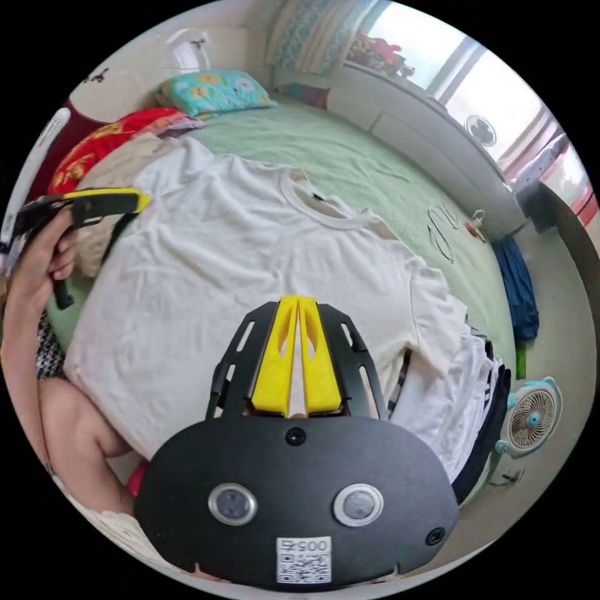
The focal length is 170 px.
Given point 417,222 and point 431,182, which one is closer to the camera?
point 417,222

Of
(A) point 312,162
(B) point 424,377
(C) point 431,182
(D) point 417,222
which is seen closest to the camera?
(B) point 424,377

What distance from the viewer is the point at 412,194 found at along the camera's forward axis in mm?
488

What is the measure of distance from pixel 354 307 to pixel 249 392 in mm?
206

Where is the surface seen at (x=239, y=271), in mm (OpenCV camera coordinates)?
(-80, -40, 213)

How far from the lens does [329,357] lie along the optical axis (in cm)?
7.6

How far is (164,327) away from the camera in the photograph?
0.17 m

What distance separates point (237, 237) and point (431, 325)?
30.2 centimetres

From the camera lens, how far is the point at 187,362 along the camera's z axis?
0.17m

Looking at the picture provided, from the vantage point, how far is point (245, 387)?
62 millimetres

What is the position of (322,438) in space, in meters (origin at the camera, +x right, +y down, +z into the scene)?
(0.006, 0.041, 0.044)

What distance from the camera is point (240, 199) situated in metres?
0.25

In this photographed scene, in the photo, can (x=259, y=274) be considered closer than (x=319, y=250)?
Yes

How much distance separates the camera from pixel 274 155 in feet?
1.06

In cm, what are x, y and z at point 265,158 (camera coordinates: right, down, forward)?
(-8.1, -32.6, 31.2)

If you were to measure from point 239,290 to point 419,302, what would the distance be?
26.1 centimetres

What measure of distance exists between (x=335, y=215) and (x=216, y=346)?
11.04 inches

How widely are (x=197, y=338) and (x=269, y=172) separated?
1.058 ft

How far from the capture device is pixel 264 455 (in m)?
0.04

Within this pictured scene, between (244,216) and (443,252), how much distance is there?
20.14 inches

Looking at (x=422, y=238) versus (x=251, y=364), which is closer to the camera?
(x=251, y=364)

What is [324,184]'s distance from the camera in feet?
1.05

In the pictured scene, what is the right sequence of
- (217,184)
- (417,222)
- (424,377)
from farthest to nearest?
(417,222) > (217,184) > (424,377)
